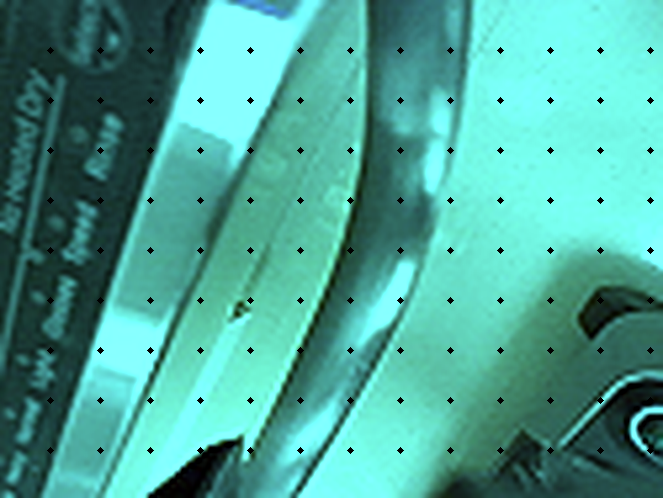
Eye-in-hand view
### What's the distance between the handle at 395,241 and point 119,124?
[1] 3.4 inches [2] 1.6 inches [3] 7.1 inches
[1] 3.4 inches

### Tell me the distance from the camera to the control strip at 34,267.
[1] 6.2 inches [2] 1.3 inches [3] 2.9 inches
[1] 6.2 inches

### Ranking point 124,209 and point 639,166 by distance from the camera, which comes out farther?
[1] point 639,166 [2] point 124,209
[1] point 639,166

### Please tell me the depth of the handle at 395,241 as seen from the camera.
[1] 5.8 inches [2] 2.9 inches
[1] 5.8 inches

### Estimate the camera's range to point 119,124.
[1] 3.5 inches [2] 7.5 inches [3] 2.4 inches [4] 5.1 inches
[4] 5.1 inches

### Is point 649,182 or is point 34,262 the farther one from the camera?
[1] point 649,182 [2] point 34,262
[1] point 649,182

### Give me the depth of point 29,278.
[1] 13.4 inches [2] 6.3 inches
[2] 6.3 inches

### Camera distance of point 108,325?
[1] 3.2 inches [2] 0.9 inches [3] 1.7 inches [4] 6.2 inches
[4] 6.2 inches

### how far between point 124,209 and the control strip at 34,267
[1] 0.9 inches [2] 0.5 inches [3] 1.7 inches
[3] 1.7 inches

